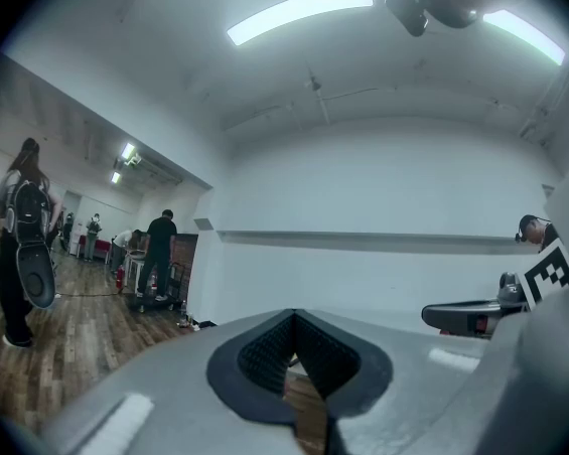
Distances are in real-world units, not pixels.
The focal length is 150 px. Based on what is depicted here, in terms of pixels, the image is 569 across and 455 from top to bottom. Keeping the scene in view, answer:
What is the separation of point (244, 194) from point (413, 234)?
201.2cm

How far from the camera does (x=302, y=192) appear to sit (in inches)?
64.68

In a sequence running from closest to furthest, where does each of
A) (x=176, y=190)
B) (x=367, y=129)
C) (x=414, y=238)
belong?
1. (x=414, y=238)
2. (x=367, y=129)
3. (x=176, y=190)

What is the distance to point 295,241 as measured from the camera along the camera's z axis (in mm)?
1684

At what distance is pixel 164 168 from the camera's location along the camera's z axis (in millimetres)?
3055

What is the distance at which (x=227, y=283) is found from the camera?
199.9cm

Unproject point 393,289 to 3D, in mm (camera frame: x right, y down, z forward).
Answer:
(960, 547, 1100)

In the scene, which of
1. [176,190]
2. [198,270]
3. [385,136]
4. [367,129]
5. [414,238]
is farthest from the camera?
[176,190]

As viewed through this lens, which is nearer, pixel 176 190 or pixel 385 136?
pixel 385 136

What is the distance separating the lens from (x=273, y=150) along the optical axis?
6.803 ft

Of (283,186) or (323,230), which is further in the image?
(283,186)

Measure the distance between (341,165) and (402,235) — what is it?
931mm

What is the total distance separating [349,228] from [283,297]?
101.0 centimetres

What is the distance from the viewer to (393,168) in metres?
1.242

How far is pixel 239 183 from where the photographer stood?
2.210m

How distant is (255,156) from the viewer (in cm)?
222.9

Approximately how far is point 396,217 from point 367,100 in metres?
1.415

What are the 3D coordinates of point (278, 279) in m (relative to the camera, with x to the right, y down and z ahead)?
(-0.071, 0.585, 1.652)

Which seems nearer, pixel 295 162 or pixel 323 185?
pixel 323 185

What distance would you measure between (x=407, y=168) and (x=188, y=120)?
2.747m

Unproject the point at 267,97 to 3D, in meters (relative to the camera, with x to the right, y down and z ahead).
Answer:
(-0.250, -1.782, 1.712)

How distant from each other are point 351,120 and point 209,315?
3361mm

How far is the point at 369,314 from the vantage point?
3.710 ft
